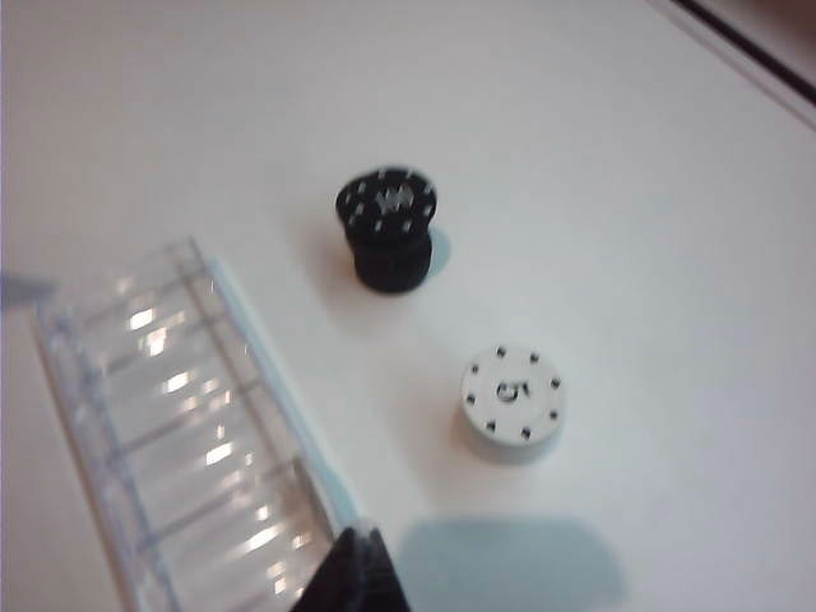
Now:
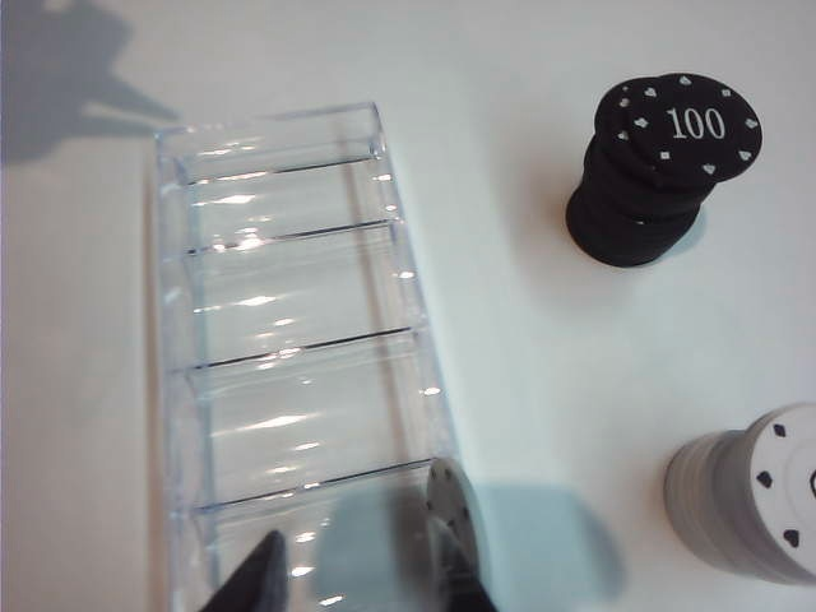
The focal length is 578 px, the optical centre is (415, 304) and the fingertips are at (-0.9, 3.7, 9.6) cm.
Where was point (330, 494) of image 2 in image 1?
[234, 504]
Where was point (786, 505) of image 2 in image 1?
[486, 409]
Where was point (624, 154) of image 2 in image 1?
[356, 232]
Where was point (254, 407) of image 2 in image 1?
[164, 469]
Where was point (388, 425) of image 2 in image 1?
[263, 448]
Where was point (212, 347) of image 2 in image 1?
[121, 439]
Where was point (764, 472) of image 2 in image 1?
[469, 395]
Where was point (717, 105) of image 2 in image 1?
[404, 185]
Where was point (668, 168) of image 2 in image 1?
[383, 234]
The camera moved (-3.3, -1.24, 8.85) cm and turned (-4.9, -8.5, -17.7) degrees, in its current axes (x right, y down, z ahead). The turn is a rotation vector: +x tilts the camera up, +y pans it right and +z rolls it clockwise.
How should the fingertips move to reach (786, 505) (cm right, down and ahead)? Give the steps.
In image 1: (486, 409)
Lens distortion: small
Without the rotation = (486, 409) rotated by (4.9, 8.5, 17.7) degrees = (544, 391)
Shift in x = 544 - 786 = -242 px
Pixels from centre = 544 - 415 = 129 px
Depth = (focal length * move right - pixels from centre * move ahead) / shift = (578 * (-3.3) - 129 * 8.85) / (-242) = (-1907.4 - 1141.65) / (-242) = -3049.05 / (-242) = 12.6 cm
Right of the camera = (x - centre x) * depth / focal length = (786 - 415) * 12.6 / 578 = 8.1 cm
Down from the camera = (y - centre y) * depth / focal length = (505 - 304) * 12.6 / 578 = 4.4 cm
From the fingertips = (right, down, depth) - fingertips = (8.1, 4.4, 12.6) - (-0.9, 3.7, 9.6) = (9.0, 0.7, 3.0) cm
Between the fingers? no
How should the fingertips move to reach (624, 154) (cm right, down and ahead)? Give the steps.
In image 1: (356, 232)
Lens distortion: small
Without the rotation = (356, 232) rotated by (4.9, 8.5, 17.7) degrees = (473, 180)
Shift in x = 473 - 624 = -151 px
Pixels from centre = 473 - 415 = 58 px
Depth = (focal length * move right - pixels from centre * move ahead) / shift = (578 * (-3.3) - 58 * 8.85) / (-151) = (-1907.4 - 513.3) / (-151) = -2420.7 / (-151) = 16.0 cm
Right of the camera = (x - centre x) * depth / focal length = (624 - 415) * 16.0 / 578 = 5.8 cm
Down from the camera = (y - centre y) * depth / focal length = (154 - 304) * 16.0 / 578 = -4.2 cm
From the fingertips = (right, down, depth) - fingertips = (5.8, -4.2, 16.0) - (-0.9, 3.7, 9.6) = (6.7, -7.9, 6.4) cm
Between the fingers? no
